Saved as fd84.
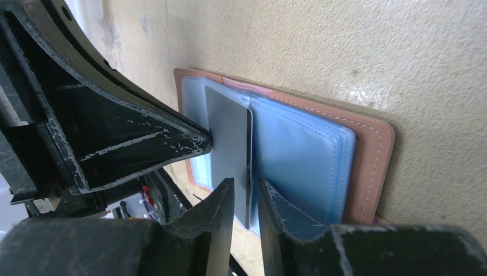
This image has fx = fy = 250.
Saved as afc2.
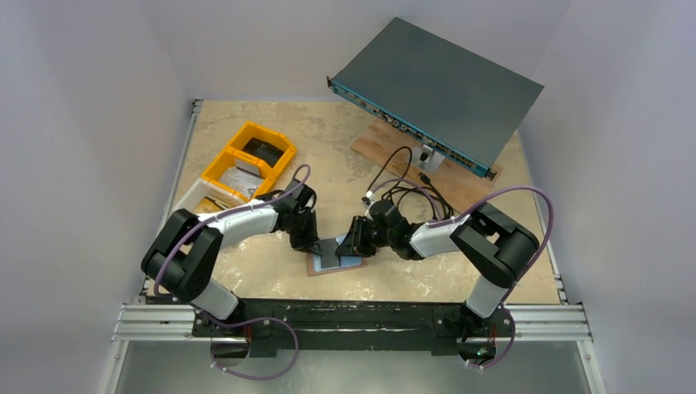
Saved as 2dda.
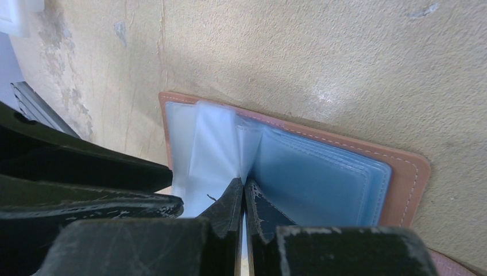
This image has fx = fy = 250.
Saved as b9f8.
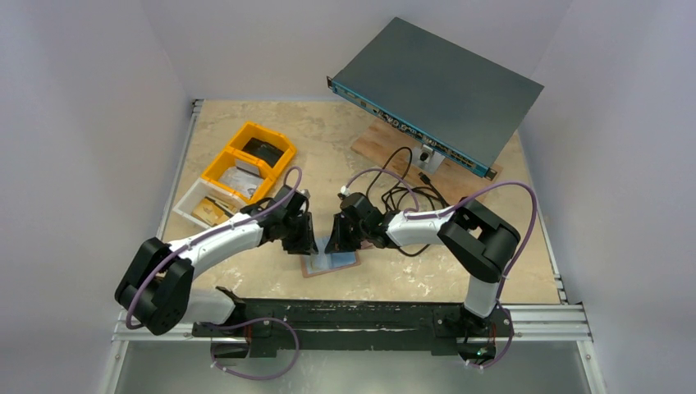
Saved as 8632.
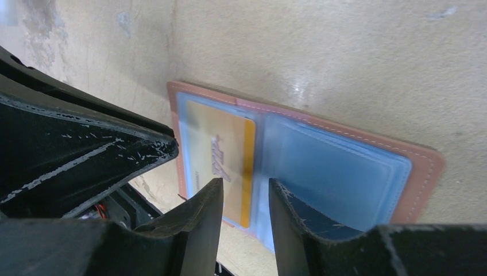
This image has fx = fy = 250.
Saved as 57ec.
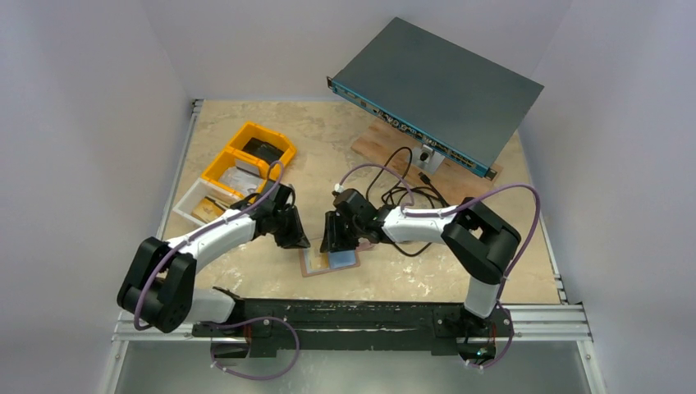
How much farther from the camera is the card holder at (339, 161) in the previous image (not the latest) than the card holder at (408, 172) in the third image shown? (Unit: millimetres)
26 mm
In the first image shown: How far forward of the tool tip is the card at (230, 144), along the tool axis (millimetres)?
24 mm
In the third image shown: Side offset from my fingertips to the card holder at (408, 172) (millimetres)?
Right: 63 mm
